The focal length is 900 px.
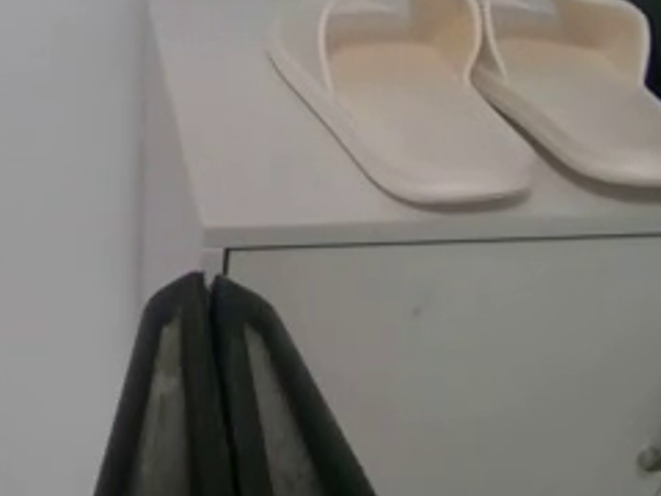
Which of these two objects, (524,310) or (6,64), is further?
(6,64)

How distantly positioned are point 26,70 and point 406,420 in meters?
0.315

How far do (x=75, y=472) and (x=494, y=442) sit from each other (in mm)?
418

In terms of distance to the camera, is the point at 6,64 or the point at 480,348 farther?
the point at 6,64

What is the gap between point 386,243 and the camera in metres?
0.347

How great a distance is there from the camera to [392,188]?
347 millimetres

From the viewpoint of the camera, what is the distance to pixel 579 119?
1.275 feet

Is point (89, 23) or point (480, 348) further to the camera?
point (89, 23)

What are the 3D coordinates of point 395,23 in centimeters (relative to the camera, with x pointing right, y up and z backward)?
(2.5, 9.9, -42.8)

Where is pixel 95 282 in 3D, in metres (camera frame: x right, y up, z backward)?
(-0.168, -0.023, -0.628)

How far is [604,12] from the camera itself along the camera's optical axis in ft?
1.460

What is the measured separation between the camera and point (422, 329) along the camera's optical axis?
375 millimetres

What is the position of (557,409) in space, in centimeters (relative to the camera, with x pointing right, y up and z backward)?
(9.7, -7.2, -42.5)

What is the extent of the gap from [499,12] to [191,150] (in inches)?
6.34

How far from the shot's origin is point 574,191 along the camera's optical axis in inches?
14.79

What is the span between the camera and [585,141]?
37.3 cm

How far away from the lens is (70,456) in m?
0.710

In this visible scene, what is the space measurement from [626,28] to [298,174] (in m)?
0.177

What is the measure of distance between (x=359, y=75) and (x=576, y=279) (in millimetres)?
121

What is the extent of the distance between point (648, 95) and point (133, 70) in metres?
0.288

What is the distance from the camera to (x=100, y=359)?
0.665 metres
